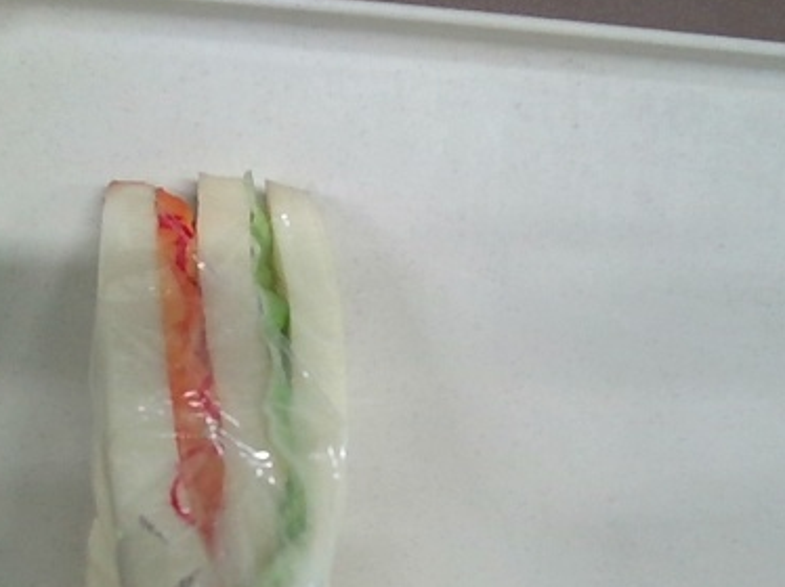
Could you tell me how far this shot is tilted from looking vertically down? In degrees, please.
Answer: About 13°.
